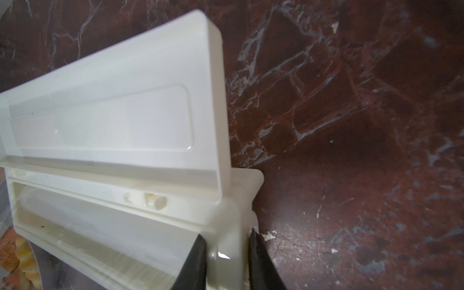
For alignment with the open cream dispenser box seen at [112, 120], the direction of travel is left.
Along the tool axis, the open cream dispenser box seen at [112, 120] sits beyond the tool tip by three centimetres.
